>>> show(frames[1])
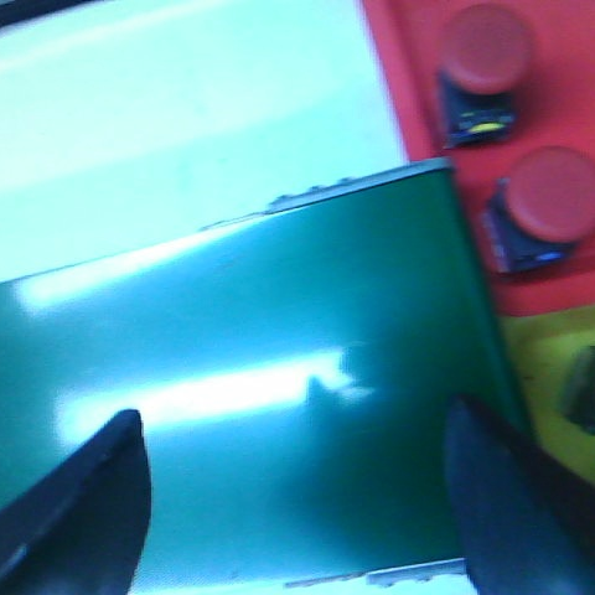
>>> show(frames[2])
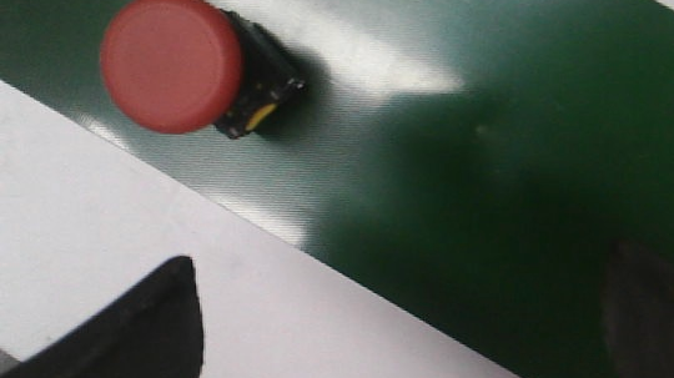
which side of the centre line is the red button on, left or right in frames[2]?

left

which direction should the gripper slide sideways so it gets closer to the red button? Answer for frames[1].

right

